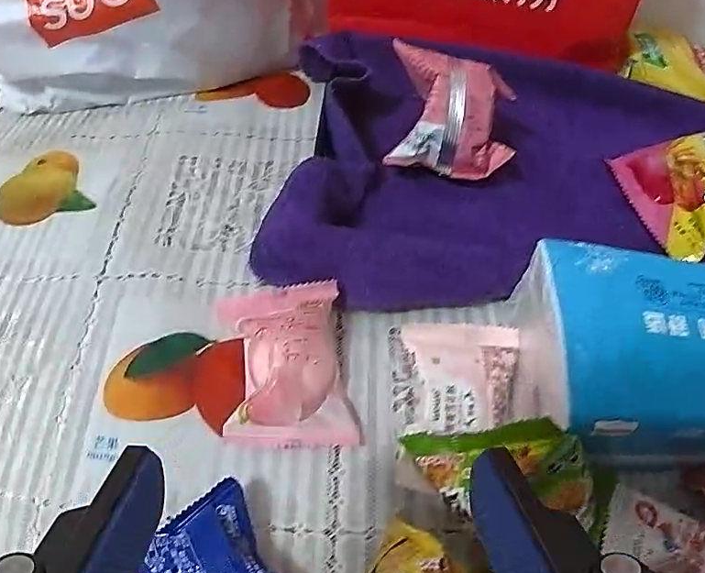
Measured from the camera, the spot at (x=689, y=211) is 288 mm away.
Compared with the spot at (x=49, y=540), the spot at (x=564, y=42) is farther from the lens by 294 mm.
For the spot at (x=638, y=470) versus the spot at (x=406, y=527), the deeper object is the spot at (x=638, y=470).
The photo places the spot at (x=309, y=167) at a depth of 277 mm.
